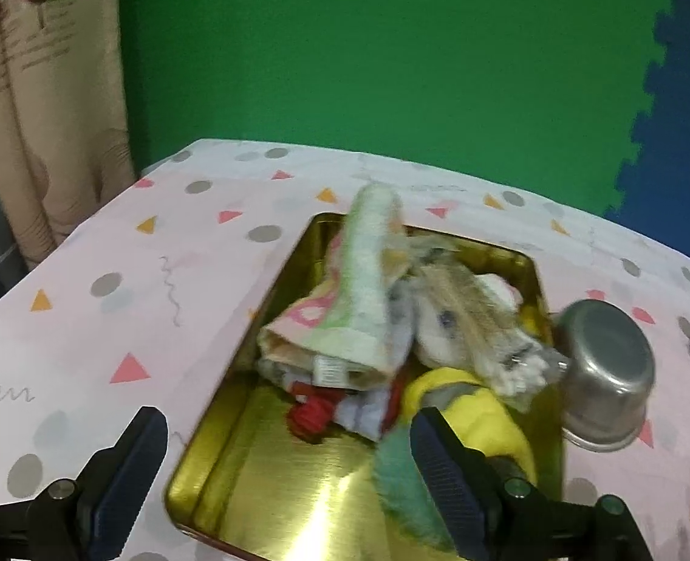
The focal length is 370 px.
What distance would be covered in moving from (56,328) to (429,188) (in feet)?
1.35

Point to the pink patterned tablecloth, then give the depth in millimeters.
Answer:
[96, 324], 245 millimeters

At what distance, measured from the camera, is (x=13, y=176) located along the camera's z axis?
322 mm

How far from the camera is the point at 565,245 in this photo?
365 mm

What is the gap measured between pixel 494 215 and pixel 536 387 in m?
0.28

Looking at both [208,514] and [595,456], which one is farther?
[595,456]

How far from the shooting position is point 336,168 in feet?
1.49

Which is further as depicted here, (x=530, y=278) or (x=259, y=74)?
(x=259, y=74)

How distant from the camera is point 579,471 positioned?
0.608 ft

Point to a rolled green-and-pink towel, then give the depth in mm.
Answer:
(358, 294), 180 mm

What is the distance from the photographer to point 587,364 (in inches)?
8.02

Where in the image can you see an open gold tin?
(291, 513)

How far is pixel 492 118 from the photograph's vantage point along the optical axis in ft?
1.37

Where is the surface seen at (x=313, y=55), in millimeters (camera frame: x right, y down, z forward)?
(-31, -300, 434)

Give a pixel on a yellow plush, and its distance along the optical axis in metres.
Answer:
(472, 414), 0.154 metres

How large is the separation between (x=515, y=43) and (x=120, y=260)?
0.50 meters

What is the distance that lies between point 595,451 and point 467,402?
0.450 feet

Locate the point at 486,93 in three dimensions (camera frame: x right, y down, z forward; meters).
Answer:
(0.182, -0.231, 0.402)

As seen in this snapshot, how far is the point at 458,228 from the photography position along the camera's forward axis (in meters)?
0.37

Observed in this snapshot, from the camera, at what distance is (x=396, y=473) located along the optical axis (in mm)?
167

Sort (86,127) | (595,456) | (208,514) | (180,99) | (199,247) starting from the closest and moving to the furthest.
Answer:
1. (208,514)
2. (595,456)
3. (199,247)
4. (86,127)
5. (180,99)
